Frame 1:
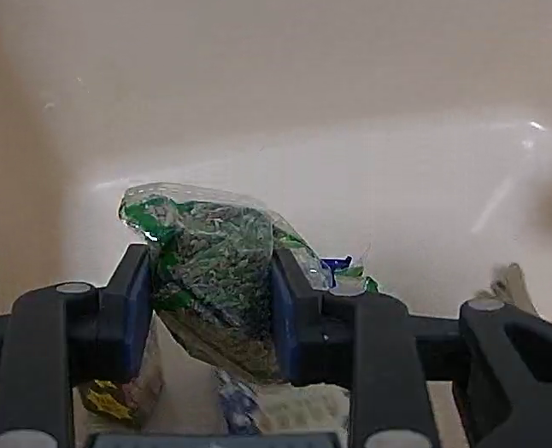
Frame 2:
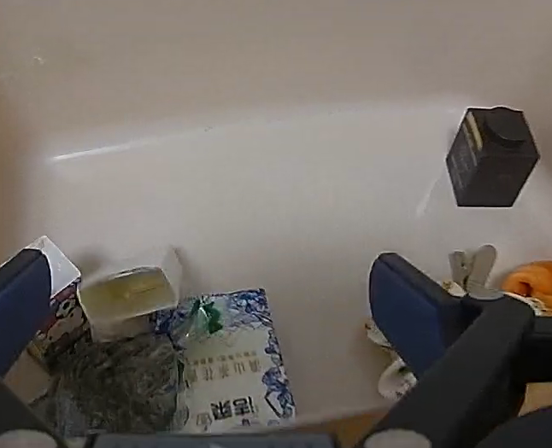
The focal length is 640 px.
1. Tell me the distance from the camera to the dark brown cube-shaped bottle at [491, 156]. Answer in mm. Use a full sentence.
The dark brown cube-shaped bottle at [491, 156] has a depth from the camera of 282 mm.
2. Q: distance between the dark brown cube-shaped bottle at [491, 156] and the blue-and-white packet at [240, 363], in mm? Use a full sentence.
In the real scene, the dark brown cube-shaped bottle at [491, 156] and the blue-and-white packet at [240, 363] are separated by 148 mm, point to point.
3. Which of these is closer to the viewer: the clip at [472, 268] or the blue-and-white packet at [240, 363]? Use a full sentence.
Between the blue-and-white packet at [240, 363] and the clip at [472, 268], the nearer to the camera turns out to be the blue-and-white packet.
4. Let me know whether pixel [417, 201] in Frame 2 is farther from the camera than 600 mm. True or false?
False.
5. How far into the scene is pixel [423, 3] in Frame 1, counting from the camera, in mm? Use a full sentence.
The distance from the camera to pixel [423, 3] in Frame 1 is 262 mm.
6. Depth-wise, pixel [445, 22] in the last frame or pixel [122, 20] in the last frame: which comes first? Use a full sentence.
Comparing pixel [445, 22] in the last frame with pixel [122, 20] in the last frame, the nearer to the camera is pixel [122, 20] in the last frame.
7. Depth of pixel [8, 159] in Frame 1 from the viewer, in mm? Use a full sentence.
The camera is separated from pixel [8, 159] in Frame 1 by 225 mm.
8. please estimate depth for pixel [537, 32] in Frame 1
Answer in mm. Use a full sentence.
The camera is separated from pixel [537, 32] in Frame 1 by 284 mm.
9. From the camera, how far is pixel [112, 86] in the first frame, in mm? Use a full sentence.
Pixel [112, 86] in the first frame sits 254 mm from the camera.
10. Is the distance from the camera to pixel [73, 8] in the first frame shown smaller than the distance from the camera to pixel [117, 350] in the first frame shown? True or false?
False.
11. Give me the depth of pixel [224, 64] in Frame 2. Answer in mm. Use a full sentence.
By my estimate, pixel [224, 64] in Frame 2 is 294 mm from the camera.
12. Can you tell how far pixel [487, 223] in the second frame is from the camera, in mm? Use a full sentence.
From the lens, pixel [487, 223] in the second frame is about 307 mm away.
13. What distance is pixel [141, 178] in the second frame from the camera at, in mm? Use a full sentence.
Seen from the camera, pixel [141, 178] in the second frame lies at a depth of 302 mm.
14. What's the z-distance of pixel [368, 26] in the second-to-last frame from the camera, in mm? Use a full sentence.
Pixel [368, 26] in the second-to-last frame is at a depth of 266 mm.
